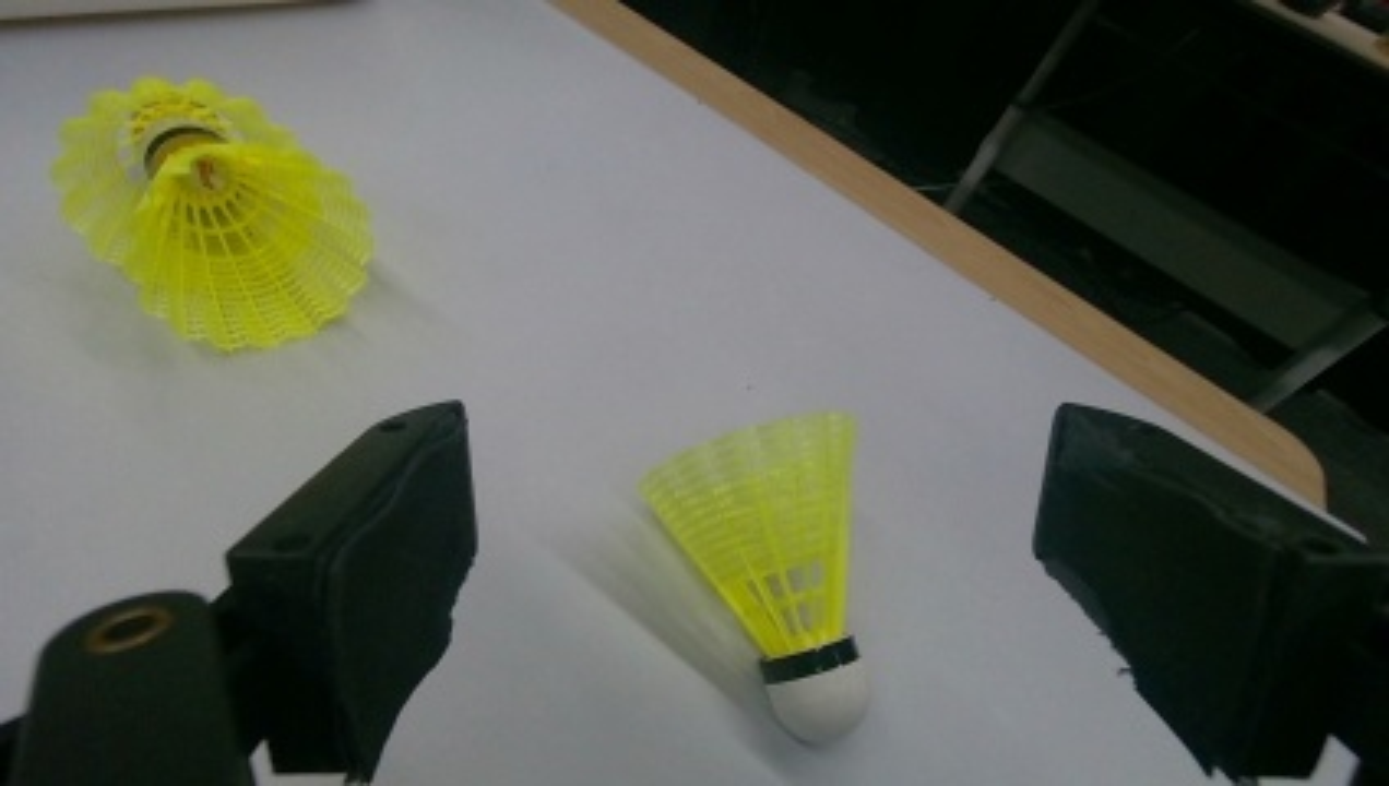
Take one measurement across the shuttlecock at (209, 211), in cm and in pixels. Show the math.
True size ~ 6.2 cm
Edges: (142, 293), (277, 129)
Apparent size = sqrt((277 - 142)**2 + (293 - 129)**2) = 212 px
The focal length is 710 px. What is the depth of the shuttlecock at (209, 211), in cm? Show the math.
Depth = focal length * true size / apparent size = 710 * 6.2 / 212 = 20.8 cm
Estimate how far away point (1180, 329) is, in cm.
181.4
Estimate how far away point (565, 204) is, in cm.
31.3
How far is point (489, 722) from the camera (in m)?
0.171
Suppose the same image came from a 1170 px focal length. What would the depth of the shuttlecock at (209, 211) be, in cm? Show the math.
Depth = focal length * true size / apparent size = 1170 * 6.2 / 212 = 34.2 cm
